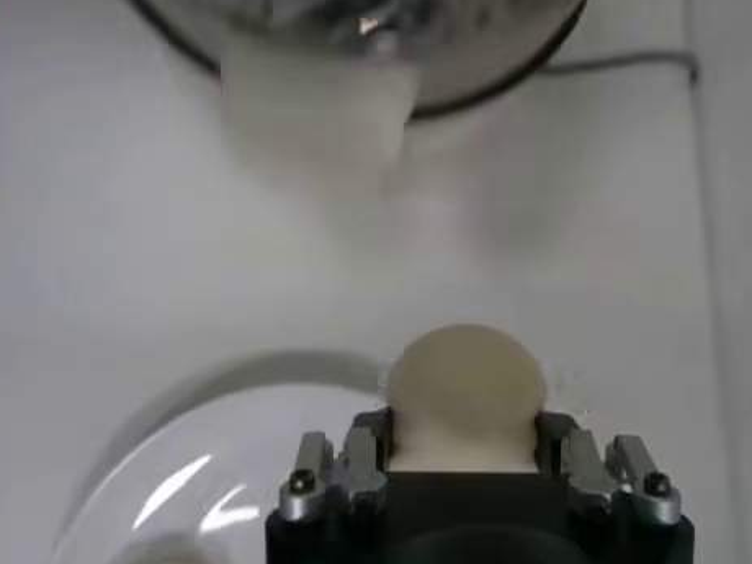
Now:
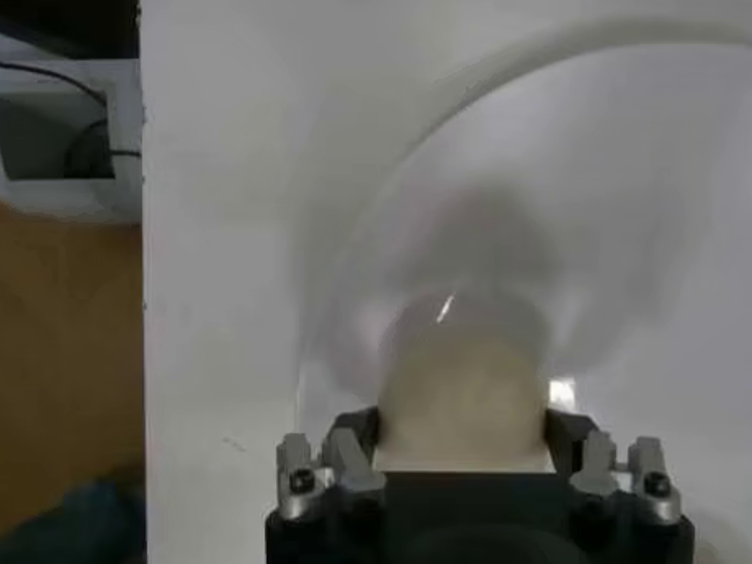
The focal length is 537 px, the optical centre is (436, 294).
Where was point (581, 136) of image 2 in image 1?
[238, 446]
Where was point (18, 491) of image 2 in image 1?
out of view
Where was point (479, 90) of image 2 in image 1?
[180, 414]
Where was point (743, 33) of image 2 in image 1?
[339, 380]
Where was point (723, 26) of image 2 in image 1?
[328, 377]
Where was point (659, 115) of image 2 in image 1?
[285, 433]
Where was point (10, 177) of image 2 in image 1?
out of view
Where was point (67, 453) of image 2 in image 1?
out of view
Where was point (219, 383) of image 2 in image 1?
out of view
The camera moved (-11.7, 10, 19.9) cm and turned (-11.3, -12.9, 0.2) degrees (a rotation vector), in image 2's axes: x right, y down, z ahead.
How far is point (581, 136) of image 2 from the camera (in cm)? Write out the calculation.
Same point in image 1: (238, 446)
Lens distortion: small
With the camera's turn undone = (238, 446) rotated by (11.3, 12.9, -0.2) degrees = (372, 331)
Parallax in x = 372 − 581 = -209 px
Pixels from centre = 372 − 436 = -64 px
Depth = (focal length × move right − pixels from centre × move ahead) ÷ parallax = (537 × (-11.7) − (-64) × 19.9) ÷ (-209) = (-6282.9 − (-1273.6)) ÷ (-209) = -5009.3 ÷ (-209) = 24.0 cm
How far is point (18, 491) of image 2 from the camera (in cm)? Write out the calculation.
Same point in image 1: out of view, so can't triangulate
Depth by eye ≈ 101.0 cm
